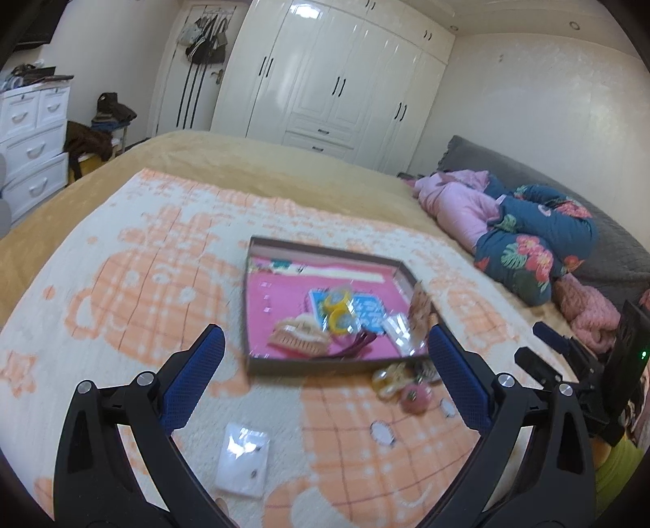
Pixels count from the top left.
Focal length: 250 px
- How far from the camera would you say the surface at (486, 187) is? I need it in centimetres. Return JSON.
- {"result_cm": 141.6}
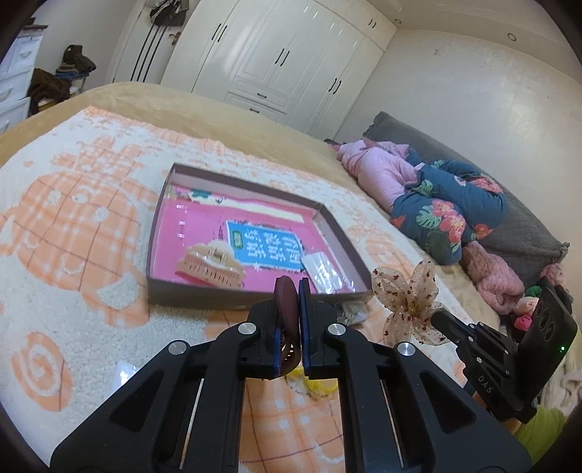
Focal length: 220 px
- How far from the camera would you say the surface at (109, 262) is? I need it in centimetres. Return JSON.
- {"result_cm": 16.9}
